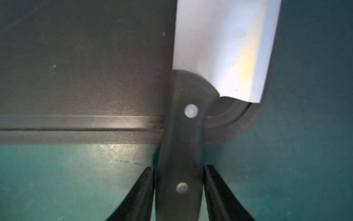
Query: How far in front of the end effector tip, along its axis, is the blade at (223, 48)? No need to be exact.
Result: That'd be 0.02 meters.
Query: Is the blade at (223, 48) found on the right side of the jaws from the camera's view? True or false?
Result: True
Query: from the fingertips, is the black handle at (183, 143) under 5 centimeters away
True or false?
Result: True
